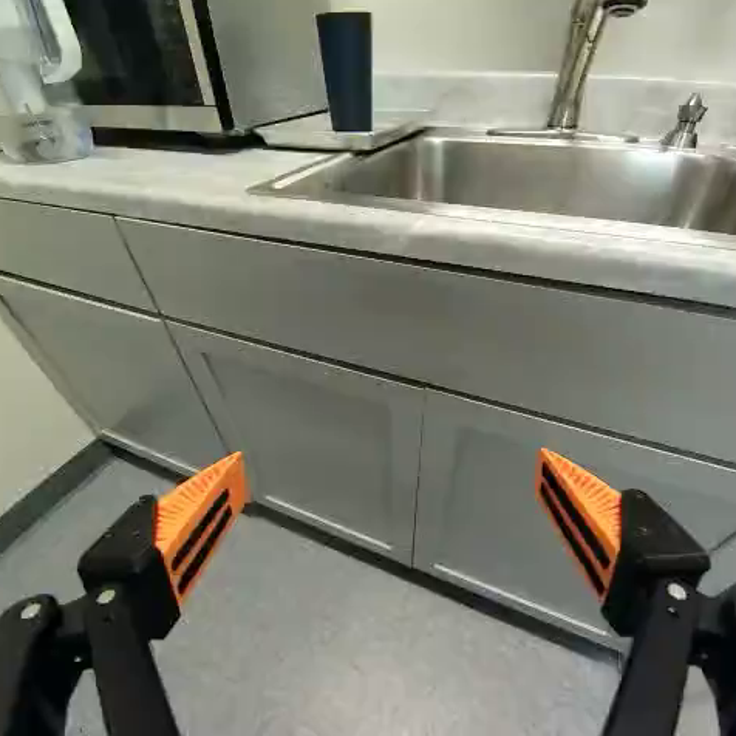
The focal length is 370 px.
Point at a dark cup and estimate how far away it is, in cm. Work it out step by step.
Pixel: (345, 31)
Endpoints: (323, 71), (371, 71)
Span in the image = 371 - 323 = 48 px
True span ~ 7.1 cm
Distance from the camera = focal length * true span / span in the image = 370 * 7.1 / 48 = 54.7 cm
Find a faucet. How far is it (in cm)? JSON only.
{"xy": [575, 56], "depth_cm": 54.5}
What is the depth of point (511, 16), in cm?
63.5
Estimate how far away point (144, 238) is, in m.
0.491
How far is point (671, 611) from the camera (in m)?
0.099
